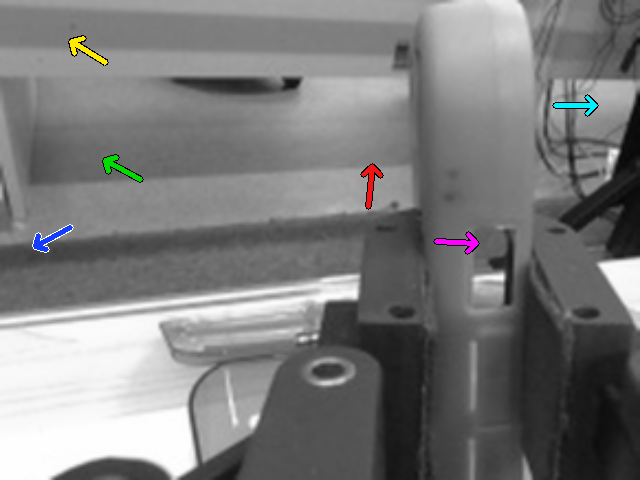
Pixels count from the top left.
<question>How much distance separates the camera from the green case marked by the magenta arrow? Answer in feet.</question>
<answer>0.3</answer>
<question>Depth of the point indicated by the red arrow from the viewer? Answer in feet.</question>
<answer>6.0</answer>
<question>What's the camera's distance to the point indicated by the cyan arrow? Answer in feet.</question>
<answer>6.4</answer>
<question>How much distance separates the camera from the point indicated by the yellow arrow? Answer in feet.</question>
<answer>4.2</answer>
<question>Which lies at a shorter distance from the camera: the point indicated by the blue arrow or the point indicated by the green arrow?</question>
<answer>point indicated by the blue arrow</answer>
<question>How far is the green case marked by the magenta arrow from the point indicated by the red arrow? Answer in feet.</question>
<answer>5.8</answer>
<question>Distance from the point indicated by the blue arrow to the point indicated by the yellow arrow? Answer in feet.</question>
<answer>1.4</answer>
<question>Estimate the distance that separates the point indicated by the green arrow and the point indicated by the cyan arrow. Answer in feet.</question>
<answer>4.6</answer>
